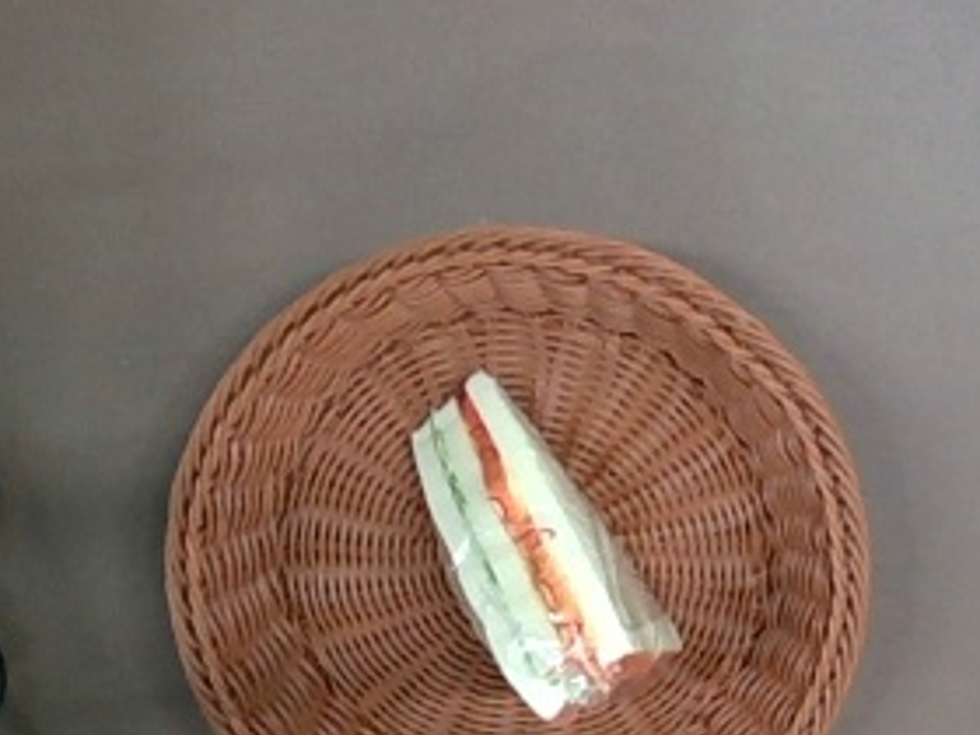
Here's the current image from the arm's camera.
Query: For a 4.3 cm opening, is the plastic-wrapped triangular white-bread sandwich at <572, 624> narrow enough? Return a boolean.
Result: False
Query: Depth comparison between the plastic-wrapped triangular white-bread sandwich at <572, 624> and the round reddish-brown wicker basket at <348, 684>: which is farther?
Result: round reddish-brown wicker basket
